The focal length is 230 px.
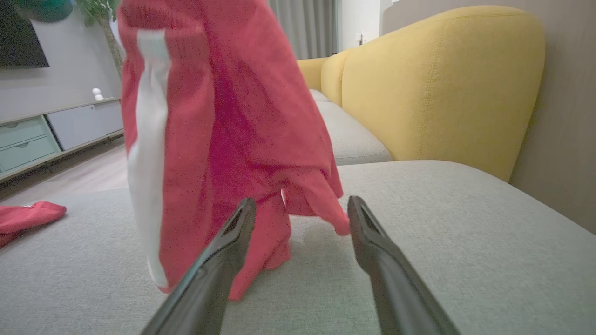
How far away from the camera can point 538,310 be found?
0.18 metres

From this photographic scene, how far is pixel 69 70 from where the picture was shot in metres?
2.30

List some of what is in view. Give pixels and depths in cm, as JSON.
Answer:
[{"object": "low cabinet", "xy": [56, 130], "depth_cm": 182.0}]

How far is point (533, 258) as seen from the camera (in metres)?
0.23

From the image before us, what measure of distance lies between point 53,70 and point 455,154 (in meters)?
3.41

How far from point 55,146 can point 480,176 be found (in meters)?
2.76

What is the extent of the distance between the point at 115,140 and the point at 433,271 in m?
3.59

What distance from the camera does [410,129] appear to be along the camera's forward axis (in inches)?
24.50

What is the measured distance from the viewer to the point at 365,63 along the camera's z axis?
98.5cm

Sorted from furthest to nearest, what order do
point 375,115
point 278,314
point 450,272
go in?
1. point 375,115
2. point 450,272
3. point 278,314

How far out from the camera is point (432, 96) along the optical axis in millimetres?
549

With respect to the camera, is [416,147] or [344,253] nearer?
[344,253]

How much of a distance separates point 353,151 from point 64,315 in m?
0.63

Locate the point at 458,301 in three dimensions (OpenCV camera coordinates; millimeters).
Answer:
(142, 103, 199)

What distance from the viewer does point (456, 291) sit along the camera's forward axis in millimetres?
207

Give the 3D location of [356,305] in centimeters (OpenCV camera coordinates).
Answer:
(5.2, 10.7, 20.3)

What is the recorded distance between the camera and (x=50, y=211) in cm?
36.6

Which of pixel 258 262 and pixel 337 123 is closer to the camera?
pixel 258 262
